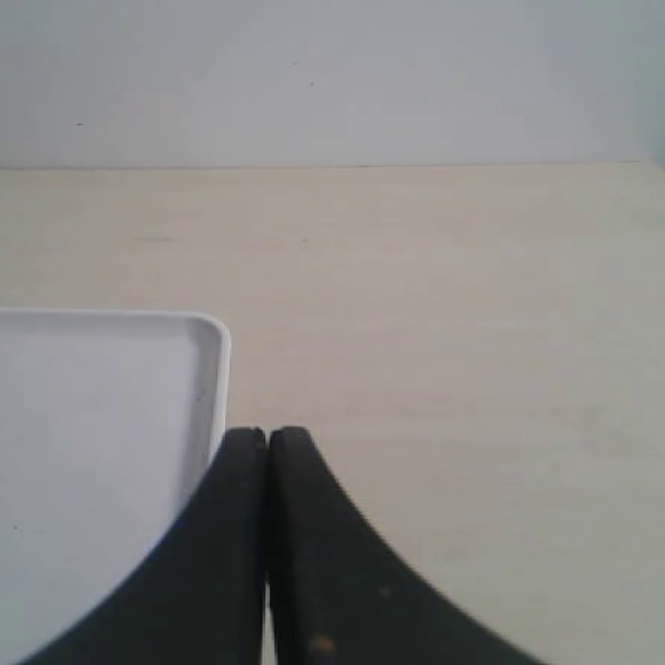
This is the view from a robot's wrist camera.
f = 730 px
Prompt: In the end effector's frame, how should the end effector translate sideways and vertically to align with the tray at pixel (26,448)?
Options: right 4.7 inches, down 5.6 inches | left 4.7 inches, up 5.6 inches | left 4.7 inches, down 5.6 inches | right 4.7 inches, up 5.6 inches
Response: left 4.7 inches, down 5.6 inches

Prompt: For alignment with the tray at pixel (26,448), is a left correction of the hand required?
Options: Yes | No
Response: Yes

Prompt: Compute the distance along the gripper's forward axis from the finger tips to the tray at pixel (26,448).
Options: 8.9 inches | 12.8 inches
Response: 8.9 inches

